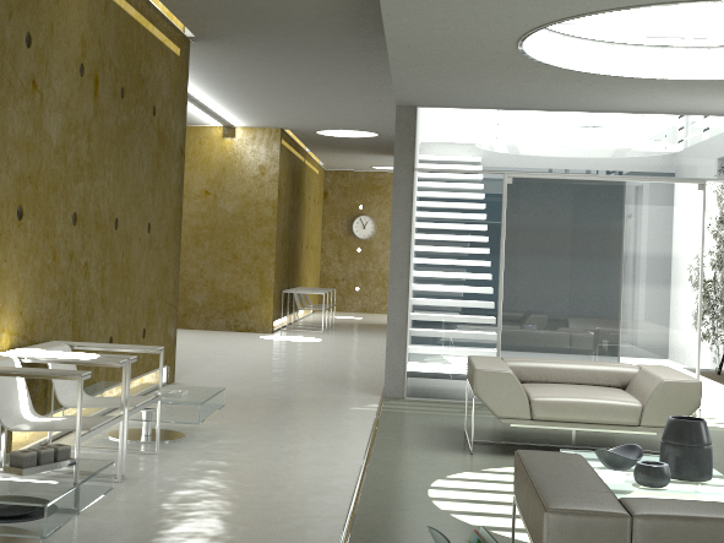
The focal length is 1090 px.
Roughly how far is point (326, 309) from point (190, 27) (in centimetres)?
945

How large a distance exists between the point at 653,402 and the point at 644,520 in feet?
13.8

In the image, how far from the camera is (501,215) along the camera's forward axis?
10023 millimetres

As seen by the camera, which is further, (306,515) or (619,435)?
(619,435)

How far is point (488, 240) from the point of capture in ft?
32.9

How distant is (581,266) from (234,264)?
8.43 metres

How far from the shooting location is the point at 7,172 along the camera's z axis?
595cm

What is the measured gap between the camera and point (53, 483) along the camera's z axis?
14.5ft

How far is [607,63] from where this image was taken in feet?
26.3

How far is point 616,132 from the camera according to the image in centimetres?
996

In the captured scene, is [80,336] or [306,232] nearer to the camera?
[80,336]

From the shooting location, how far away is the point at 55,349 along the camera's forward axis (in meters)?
6.35

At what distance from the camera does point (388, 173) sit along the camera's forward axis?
82.5ft

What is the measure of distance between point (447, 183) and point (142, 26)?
3.14m

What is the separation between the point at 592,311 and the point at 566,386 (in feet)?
7.54

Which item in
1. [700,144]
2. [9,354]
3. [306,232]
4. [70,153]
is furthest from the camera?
[306,232]

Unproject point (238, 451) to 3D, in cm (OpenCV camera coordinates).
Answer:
(-79, 115, 697)

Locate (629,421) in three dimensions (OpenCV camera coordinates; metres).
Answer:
(1.74, 0.97, 7.24)

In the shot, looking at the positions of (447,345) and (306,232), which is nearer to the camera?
(447,345)

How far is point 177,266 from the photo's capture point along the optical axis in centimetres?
1031

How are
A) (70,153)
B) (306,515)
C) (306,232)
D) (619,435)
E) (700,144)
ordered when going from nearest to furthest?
(306,515), (70,153), (619,435), (700,144), (306,232)

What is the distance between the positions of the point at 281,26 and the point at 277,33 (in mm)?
336

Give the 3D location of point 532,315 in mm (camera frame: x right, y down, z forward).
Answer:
(1542, 397, 9983)
